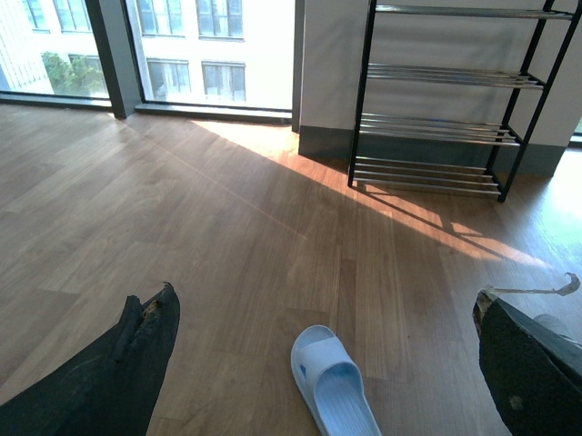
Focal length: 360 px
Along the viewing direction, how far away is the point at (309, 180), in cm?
Around 120.6 centimeters.
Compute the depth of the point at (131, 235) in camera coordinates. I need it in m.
It's about 0.942 meters away.
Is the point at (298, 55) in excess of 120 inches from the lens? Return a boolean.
false
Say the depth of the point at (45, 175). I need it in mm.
Roughly 1216 millimeters.
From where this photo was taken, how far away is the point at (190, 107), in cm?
That's 173.1 centimeters.
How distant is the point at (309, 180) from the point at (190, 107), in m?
I get 0.859 meters.
